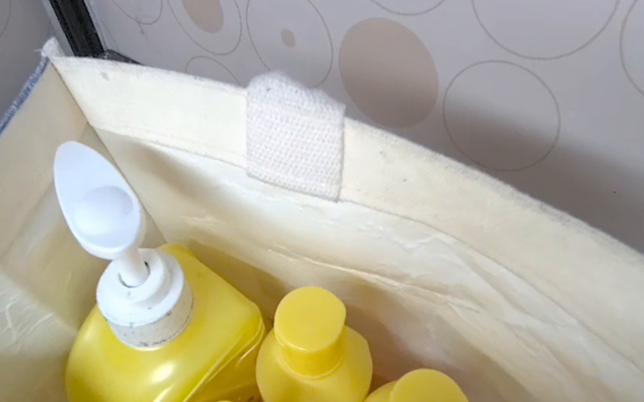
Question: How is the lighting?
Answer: Bright, with soft shadows.

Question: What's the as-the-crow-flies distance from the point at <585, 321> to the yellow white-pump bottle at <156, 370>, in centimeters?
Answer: About 16.3 centimeters.

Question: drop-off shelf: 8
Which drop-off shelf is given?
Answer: The drop-off shelf is number 8.

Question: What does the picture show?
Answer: A cream fabric bin holding a yellow pump bottle and smaller yellow bottles, next to a wall patterned with circles.

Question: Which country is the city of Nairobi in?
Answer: Nairobi is in Kenya.

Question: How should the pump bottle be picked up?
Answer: Grip it around its yellow body and keep it upright, without pressing down on the pump.

